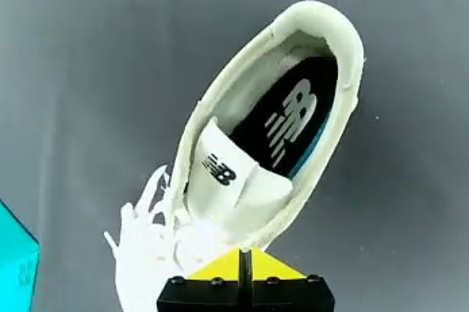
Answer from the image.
For a two-finger grasp, how wide is the tongue at pixel 231,193? Use a full sentence. Answer: From the image, the width of the tongue at pixel 231,193 is estimated at 0.048 m.
At what distance from the camera does the tongue at pixel 231,193 appear? Use a full sentence. Answer: In camera coordinates, the tongue at pixel 231,193 has a depth of 0.136 m.
Depth of the dark insole at pixel 277,134 from the viewer? Use a full sentence. Answer: In this image, the depth of the dark insole at pixel 277,134 is roughly 0.192 m.
